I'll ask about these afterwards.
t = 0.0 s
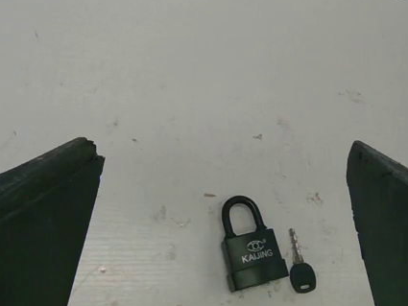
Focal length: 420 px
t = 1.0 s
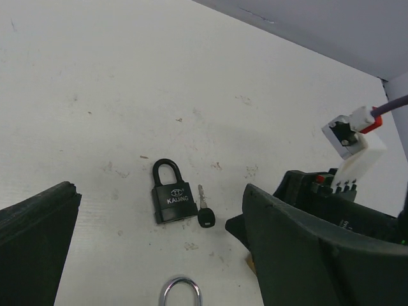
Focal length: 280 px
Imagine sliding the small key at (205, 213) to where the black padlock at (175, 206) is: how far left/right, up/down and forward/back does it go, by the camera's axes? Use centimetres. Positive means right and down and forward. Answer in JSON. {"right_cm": -4.5, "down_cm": -1.8, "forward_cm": -4.1}
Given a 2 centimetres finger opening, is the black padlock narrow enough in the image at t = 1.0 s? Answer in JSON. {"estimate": false}
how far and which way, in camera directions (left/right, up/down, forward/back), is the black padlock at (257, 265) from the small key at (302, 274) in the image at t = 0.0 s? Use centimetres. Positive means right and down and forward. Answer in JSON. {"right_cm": -4.8, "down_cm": -2.3, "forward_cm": -3.2}
